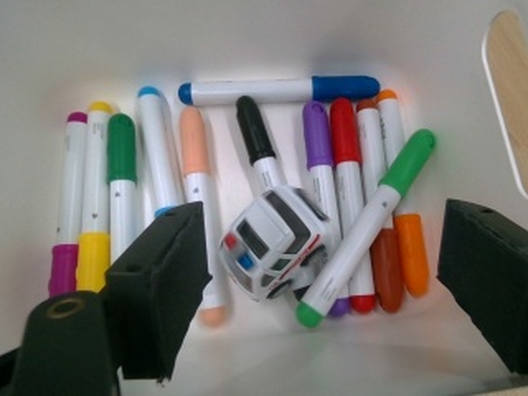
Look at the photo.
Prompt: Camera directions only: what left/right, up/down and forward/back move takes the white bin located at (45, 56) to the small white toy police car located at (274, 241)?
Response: Right 0.131 m, down 0.102 m and back 0.021 m

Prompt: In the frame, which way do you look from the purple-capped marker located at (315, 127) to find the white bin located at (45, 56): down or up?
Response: Up

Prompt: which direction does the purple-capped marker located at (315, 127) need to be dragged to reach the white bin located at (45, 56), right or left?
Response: Left

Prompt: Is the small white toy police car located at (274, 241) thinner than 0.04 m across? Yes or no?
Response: No

